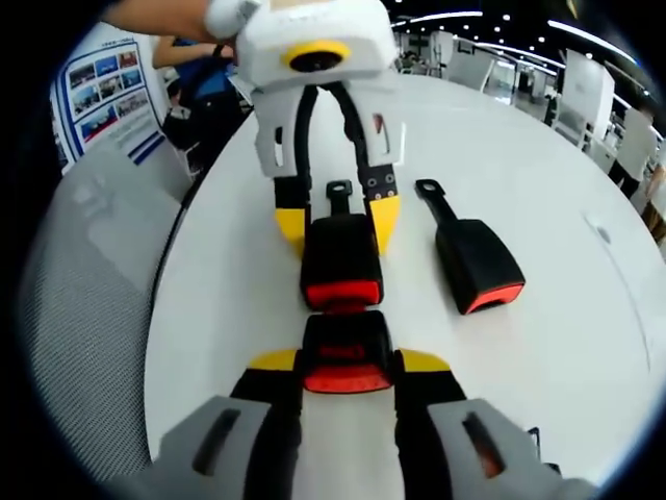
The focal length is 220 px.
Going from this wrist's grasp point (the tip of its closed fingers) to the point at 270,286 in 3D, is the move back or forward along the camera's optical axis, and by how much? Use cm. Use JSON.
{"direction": "forward", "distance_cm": 4.1}

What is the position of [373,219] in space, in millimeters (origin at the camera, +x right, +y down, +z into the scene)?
(22, -25, 151)

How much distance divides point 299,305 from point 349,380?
7.0 centimetres

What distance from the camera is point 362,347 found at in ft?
0.351

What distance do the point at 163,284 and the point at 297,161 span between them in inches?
7.65

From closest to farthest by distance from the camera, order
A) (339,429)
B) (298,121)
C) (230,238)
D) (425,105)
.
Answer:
(339,429) → (298,121) → (230,238) → (425,105)

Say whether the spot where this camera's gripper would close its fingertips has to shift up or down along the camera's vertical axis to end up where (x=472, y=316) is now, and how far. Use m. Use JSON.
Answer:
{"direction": "up", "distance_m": 0.019}

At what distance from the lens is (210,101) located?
0.694 m

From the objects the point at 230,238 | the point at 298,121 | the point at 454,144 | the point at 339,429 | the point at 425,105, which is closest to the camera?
the point at 339,429

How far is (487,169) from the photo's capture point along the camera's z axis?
0.805 feet

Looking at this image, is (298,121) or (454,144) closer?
(298,121)

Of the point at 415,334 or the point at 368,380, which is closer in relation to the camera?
the point at 368,380

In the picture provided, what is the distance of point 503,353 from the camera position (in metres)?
0.109

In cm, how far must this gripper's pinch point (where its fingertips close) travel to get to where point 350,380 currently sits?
2.6

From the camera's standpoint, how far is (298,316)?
0.148 meters

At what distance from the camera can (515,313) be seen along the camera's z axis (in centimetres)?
12.5

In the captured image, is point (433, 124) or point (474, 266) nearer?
point (474, 266)

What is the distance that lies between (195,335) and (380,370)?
0.147m

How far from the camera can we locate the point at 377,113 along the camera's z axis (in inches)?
4.53

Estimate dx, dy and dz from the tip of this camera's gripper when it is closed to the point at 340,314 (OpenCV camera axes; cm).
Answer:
(-0.5, -2.7, 0.0)

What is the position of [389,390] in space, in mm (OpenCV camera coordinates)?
(28, 80, 110)

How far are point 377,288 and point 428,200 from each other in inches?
4.82

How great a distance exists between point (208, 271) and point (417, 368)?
0.192m

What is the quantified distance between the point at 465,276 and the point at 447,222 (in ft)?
0.172

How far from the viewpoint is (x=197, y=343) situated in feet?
0.453

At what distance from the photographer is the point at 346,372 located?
0.100 m

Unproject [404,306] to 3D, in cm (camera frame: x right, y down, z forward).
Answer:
(4.3, 3.5, 14.3)
